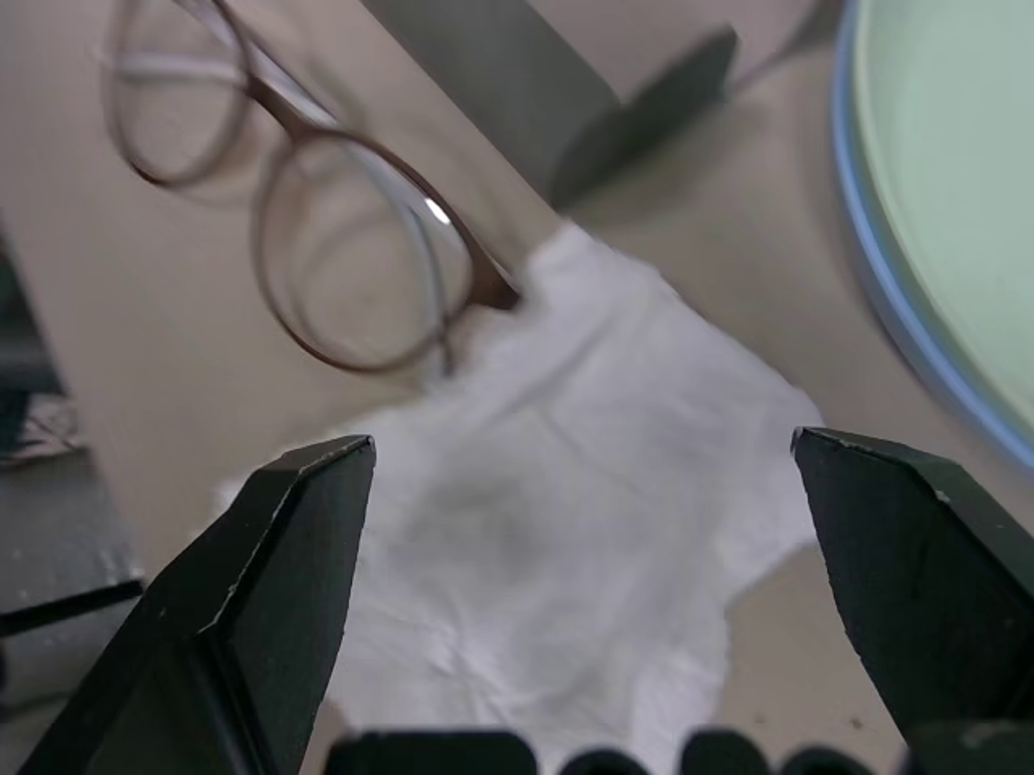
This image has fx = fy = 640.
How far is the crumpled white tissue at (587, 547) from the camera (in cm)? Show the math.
Physical size ≈ 8.7 cm
Opposite edges: (367, 418), (728, 630)
Size in pixels = √((728 − 367)² + (630 − 418)²) = 419 px
Distance = focal length × physical size / size in pixels = 640 × 8.7 / 419 = 13.3 cm
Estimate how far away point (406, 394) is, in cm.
14.0
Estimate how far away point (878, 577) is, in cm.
8.1
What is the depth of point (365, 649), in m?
0.12
